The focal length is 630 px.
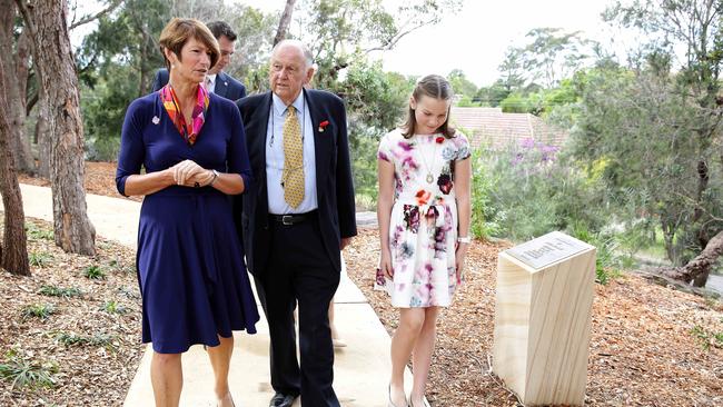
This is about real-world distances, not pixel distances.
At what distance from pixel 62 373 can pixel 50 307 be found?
35.5 inches

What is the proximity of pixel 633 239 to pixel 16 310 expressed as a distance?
1026cm

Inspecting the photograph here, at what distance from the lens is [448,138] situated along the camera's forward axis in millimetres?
3180

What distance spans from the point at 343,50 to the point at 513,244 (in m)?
5.83

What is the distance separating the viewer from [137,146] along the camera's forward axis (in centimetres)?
264

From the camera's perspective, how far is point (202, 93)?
2.73 meters

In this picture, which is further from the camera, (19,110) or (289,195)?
(19,110)

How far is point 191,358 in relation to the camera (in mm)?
3992

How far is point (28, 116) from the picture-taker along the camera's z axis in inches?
825

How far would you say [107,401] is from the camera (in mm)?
3484

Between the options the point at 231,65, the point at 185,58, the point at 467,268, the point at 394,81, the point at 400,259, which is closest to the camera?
the point at 185,58

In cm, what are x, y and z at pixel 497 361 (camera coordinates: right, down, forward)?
(82, 95, 379)

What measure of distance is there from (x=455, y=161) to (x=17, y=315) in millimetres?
3104

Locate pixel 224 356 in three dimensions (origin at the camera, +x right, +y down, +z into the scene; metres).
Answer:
(-0.65, 0.73, 3.01)

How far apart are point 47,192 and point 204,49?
10.2 meters

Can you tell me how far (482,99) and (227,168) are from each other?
55.6m

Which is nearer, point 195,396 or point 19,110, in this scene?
point 195,396

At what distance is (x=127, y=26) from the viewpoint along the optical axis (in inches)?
660

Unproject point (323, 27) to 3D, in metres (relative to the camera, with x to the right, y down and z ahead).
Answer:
(-0.80, -3.67, 13.20)

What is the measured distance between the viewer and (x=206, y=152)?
2689mm

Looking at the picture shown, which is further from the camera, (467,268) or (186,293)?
(467,268)

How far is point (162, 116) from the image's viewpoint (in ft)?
8.70

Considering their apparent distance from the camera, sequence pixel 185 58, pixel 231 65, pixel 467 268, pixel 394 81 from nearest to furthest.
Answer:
pixel 185 58 < pixel 467 268 < pixel 394 81 < pixel 231 65
